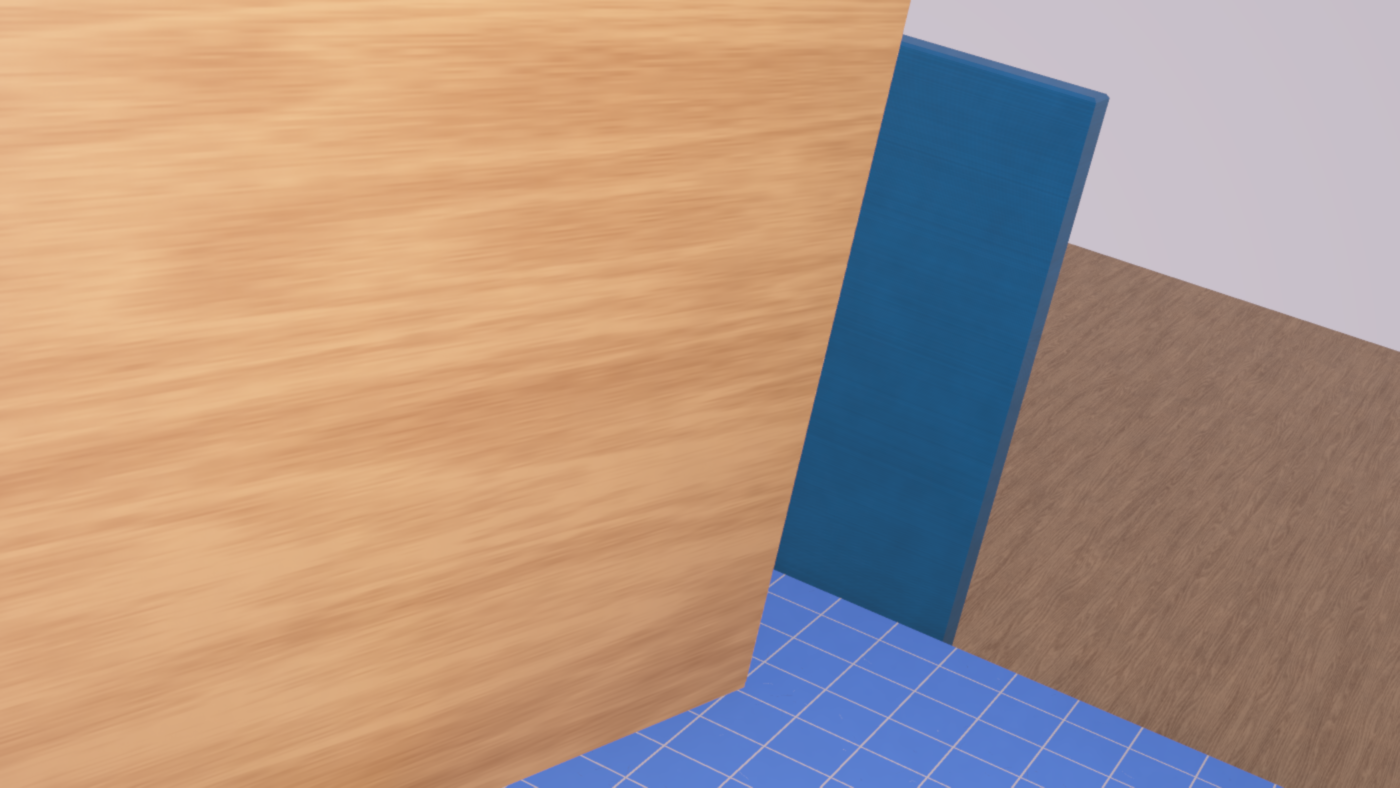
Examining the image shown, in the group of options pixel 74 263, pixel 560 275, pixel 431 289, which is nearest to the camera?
pixel 74 263

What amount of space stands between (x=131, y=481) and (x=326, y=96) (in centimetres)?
16.4

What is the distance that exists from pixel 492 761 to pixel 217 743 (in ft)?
0.615

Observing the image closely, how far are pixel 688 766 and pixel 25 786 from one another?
1.287 feet

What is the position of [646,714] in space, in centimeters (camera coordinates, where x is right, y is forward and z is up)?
(-3.0, 103.4, -18.0)

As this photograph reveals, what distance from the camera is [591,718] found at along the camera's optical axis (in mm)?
995

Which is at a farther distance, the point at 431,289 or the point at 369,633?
the point at 369,633

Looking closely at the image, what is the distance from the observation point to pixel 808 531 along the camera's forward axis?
2.285 m

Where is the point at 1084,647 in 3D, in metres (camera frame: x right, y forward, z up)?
(0.634, 3.033, -0.418)

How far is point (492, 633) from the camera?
902 millimetres

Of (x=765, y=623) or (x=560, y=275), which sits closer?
(x=560, y=275)

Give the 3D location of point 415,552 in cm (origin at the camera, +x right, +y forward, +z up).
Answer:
(-12.9, 83.6, -7.2)

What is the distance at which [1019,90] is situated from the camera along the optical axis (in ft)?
6.637

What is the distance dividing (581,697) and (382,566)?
0.195 meters

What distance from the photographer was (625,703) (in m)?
1.014

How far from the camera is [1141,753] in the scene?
1124 mm

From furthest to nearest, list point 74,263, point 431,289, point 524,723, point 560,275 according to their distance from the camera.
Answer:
point 524,723
point 560,275
point 431,289
point 74,263

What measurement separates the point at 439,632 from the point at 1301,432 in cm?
371.2

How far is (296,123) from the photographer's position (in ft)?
2.267

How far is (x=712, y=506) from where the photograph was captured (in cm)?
100.0

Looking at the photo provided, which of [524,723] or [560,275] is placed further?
[524,723]

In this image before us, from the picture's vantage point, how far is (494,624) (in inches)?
35.43

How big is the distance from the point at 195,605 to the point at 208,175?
0.186 m
